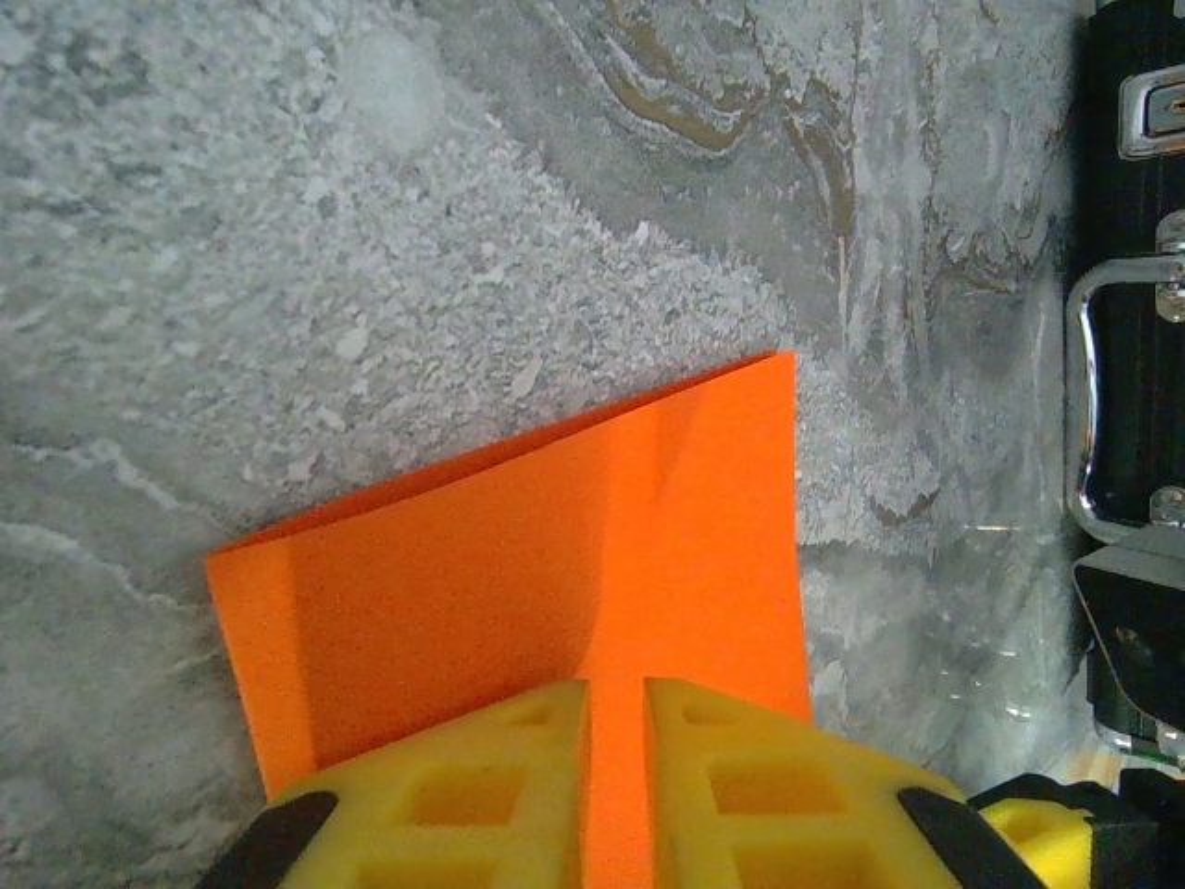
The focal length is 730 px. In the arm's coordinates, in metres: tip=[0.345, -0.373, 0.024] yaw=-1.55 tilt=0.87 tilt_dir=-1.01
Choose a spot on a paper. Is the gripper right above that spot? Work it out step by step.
Paper: pixel (556, 538)
Going straight down, the gripper lands at: (568, 701)
Gap right in the picture: about -0.004 m
Gap up in the picture: about 0.023 m
Picture right, in the arm's axes = (cos(yaw), sin(yaw)) = (cos(-1.55), sin(-1.55)) = (0.021, -1.000)
Picture up, in the arm's axes = (-sin(yaw), cos(yaw)) = (1.000, 0.021)
Move = gap right * picture right + gap up * picture up = -0.004 * (0.021, -1.000) + 0.023 * (1.000, 0.021) = (0.023, 0.004) m
Goal = tip + move = (0.345, -0.373) + (0.023, 0.004) = (0.368, -0.369) m
Length of the move = sqrt(0.023^2 + 0.004^2) = 0.023 m
Lined up (within 0.02 m)? 0.023 >= 0.02, so no
